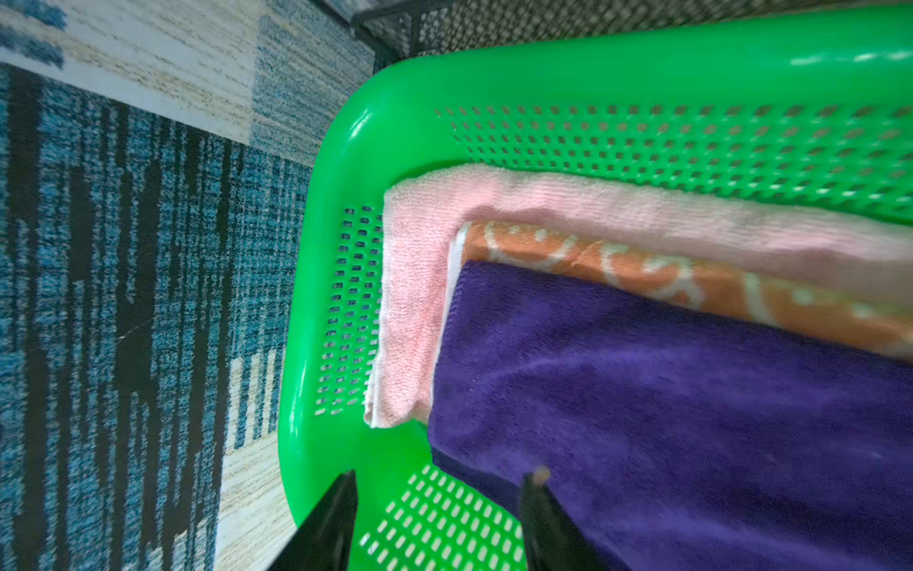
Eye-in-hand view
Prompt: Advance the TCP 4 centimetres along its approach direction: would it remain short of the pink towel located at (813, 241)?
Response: yes

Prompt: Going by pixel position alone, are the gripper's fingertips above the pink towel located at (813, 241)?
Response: no

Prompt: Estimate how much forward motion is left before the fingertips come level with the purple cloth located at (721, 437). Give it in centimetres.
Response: 2.5

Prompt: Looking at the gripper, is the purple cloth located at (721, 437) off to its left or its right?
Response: right

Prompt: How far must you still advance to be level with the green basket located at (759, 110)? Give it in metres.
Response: 0.054

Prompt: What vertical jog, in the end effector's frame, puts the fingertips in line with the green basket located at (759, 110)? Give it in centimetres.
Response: 8.6 up

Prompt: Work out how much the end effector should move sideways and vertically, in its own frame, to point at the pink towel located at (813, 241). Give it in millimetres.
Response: 158 right; 40 up

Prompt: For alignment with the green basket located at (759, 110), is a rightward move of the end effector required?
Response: yes

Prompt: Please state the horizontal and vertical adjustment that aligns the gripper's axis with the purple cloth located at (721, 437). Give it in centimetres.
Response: 11.5 right; 2.4 down

